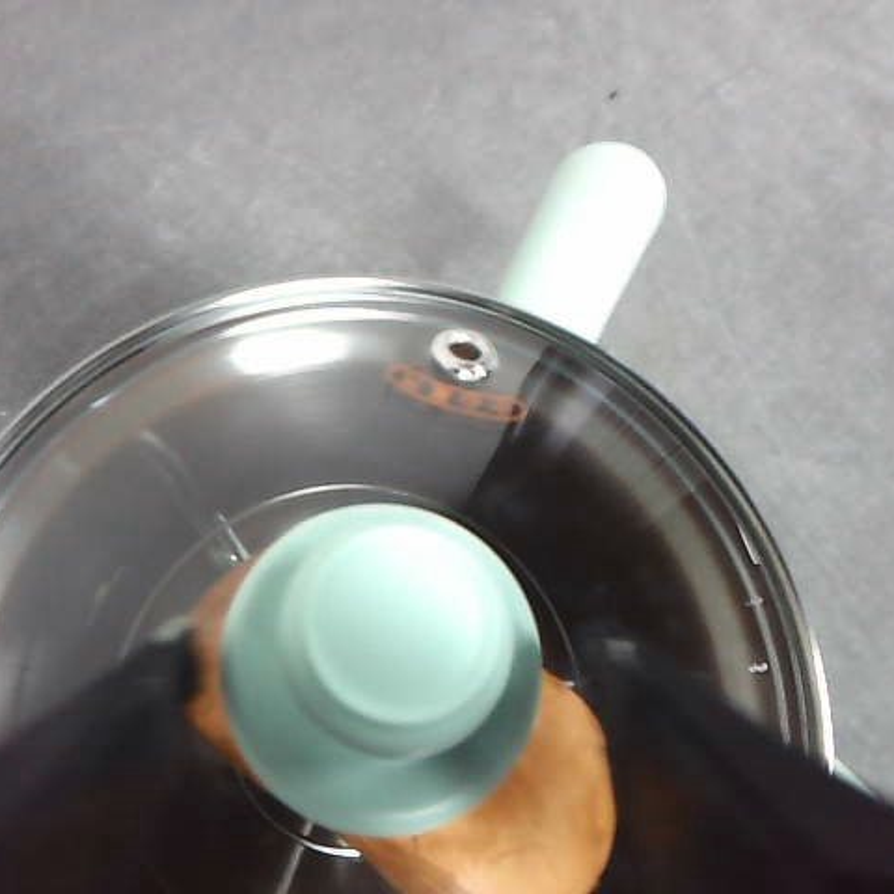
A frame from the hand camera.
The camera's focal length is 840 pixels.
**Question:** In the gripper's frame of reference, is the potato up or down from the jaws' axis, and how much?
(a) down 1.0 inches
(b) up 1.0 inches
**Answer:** (a)

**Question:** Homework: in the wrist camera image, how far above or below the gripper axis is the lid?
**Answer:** up 0.7 inches

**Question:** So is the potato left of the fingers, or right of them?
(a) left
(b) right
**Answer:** (b)

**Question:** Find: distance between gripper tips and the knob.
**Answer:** 0.7 inches

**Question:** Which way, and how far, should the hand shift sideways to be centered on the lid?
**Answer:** left 0.3 inches

